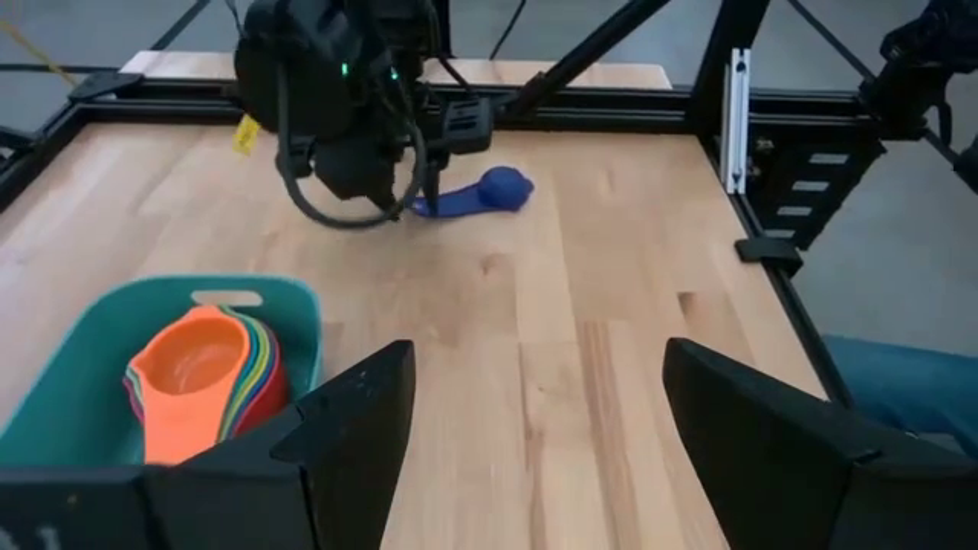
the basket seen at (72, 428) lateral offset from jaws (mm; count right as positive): -253
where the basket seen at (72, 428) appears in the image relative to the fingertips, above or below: below
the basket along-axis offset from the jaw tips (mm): 139
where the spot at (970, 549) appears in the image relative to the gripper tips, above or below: below
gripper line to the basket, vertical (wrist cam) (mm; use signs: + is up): -122
